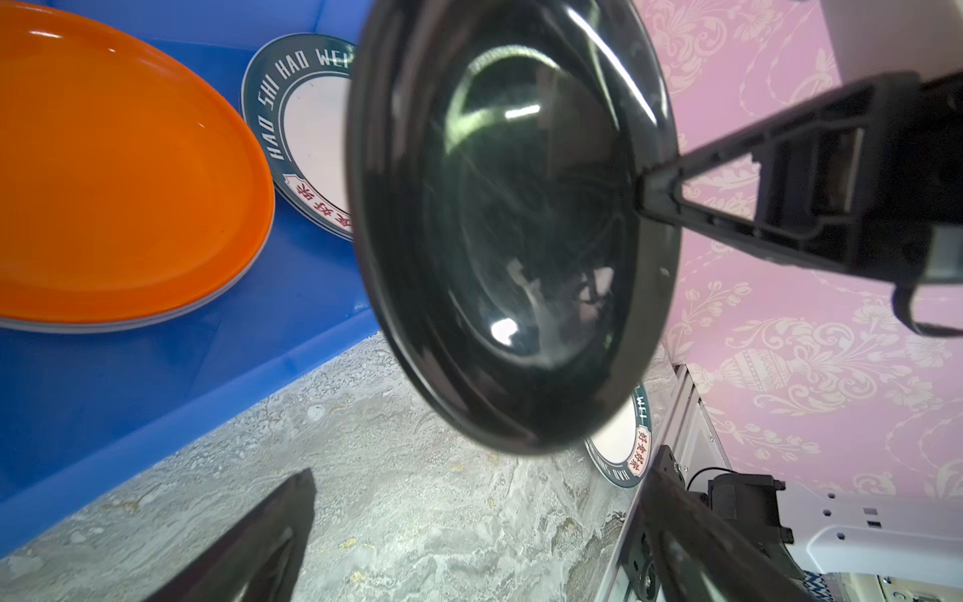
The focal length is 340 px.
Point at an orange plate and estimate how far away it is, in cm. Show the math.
Location: (138, 191)
Edge pixels: (137, 39), (137, 325)
Size in the image = 325 - 39 = 286 px
Physical size ≈ 14.8 cm
Distance = focal length × physical size / size in the image = 340 × 14.8 / 286 = 17.6 cm
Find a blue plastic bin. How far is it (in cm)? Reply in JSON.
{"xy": [105, 400], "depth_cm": 16.8}
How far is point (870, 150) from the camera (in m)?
0.119
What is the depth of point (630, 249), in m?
0.158
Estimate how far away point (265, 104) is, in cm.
24.1
